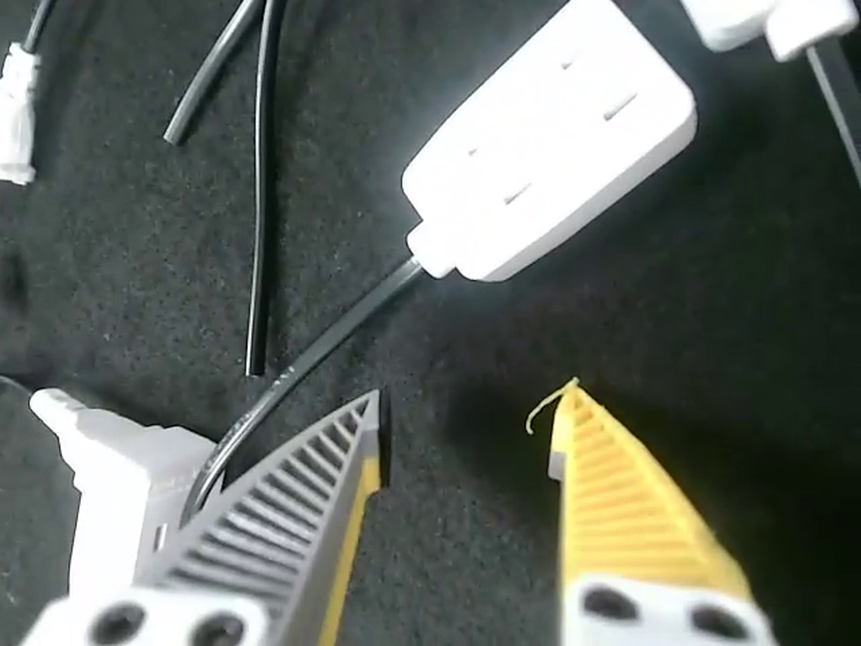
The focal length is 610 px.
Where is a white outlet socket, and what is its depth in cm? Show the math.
Pixel: (553, 148)
Edges: (417, 259), (655, 49)
Size in the image = √((655 − 417)² + (259 − 49)²) = 317 px
True size ≈ 6.4 cm
Distance from the camera = focal length × true size ÷ size in the image = 610 × 6.4 ÷ 317 = 12.3 cm
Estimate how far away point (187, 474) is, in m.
0.18
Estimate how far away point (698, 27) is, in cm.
12.1
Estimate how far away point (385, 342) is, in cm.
16.6
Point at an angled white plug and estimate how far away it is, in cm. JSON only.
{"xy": [109, 456], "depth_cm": 18.0}
